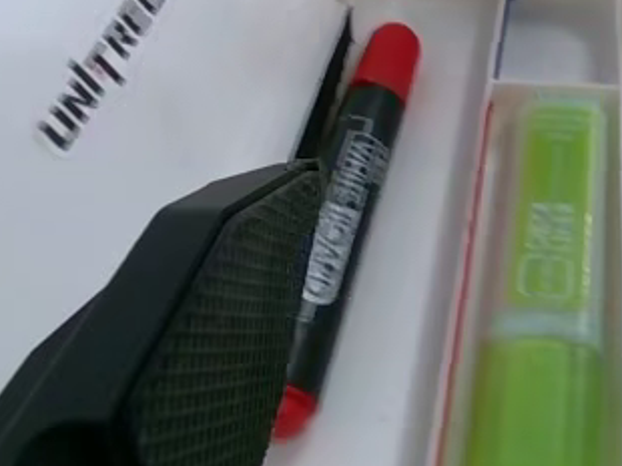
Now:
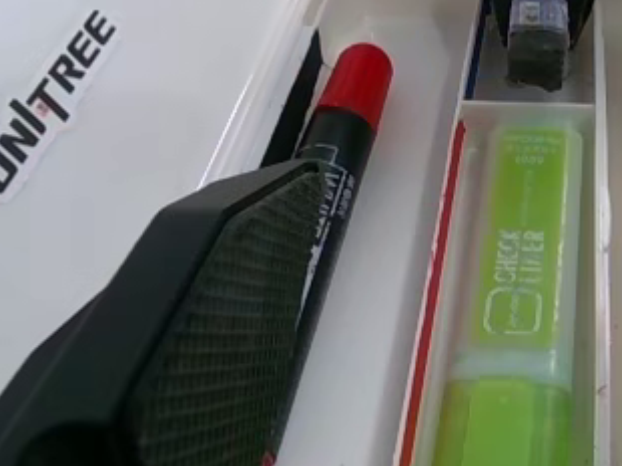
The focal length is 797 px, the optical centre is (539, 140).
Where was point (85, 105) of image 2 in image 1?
[139, 70]
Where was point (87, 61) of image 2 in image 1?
[138, 28]
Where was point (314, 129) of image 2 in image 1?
[349, 101]
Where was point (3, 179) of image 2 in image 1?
[64, 136]
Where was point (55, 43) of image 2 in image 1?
[107, 9]
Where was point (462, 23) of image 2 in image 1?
[487, 6]
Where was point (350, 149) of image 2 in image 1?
[383, 121]
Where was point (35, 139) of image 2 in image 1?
[92, 100]
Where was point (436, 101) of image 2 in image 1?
[465, 79]
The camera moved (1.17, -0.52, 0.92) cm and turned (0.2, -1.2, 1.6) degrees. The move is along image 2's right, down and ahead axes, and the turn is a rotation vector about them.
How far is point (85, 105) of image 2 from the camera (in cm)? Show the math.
Match in image 1: (139, 70)
Lens distortion: small
Corrected for the turn = (139, 70) rotated by (-0.2, 1.2, -1.6) degrees = (158, 84)
Shift in x = 158 - 85 = 73 px
Pixels from centre = 158 - 539 = -381 px
Depth = (focal length × move right - pixels from centre × move ahead) / shift = (797 × 1.17 - (-381) × 0.92) / 73 = (932.49 - (-350.52)) / 73 = 1283.01 / 73 = 17.6 cm
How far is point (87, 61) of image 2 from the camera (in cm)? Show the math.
Match in image 1: (138, 28)
Lens distortion: small
Corrected for the turn = (138, 28) rotated by (-0.2, 1.2, -1.6) degrees = (156, 43)
Shift in x = 156 - 87 = 69 px
Pixels from centre = 156 - 539 = -383 px
Depth = (focal length × move right - pixels from centre × move ahead) / shift = (797 × 1.17 - (-383) × 0.92) / 69 = (932.49 - (-352.36)) / 69 = 1284.85 / 69 = 18.6 cm
